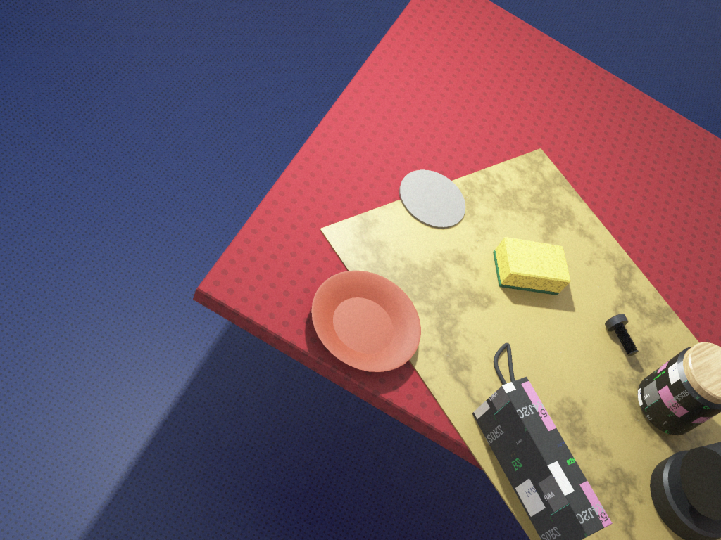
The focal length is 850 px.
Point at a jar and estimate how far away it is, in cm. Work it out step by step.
Position in the image: (684, 390)
Edges: (670, 360), (706, 420)
Size in the image = √((706 − 670)² + (420 − 360)²) = 70 px
Real size ≈ 8.6 cm
Distance from the camera = focal length × real size ÷ size in the image = 850 × 8.6 ÷ 70 = 104.4 cm
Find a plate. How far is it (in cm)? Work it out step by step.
Position in the image: (366, 320)
Edges: (325, 280), (406, 361)
Size in the image = √((406 − 325)² + (361 − 280)²) = 115 px
Real size ≈ 14.0 cm
Distance from the camera = focal length × real size ÷ size in the image = 850 × 14.0 ÷ 115 = 103.5 cm
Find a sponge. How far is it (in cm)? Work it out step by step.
Position in the image: (531, 266)
Edges: (494, 260), (568, 271)
Size in the image = √((568 − 494)² + (271 − 260)²) = 75 px
Real size ≈ 10.2 cm
Distance from the camera = focal length × real size ÷ size in the image = 850 × 10.2 ÷ 75 = 115.6 cm
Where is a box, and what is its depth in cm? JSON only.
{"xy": [539, 464], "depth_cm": 93.8}
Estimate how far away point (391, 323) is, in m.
1.056
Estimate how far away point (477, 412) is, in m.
1.018
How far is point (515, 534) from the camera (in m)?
1.645
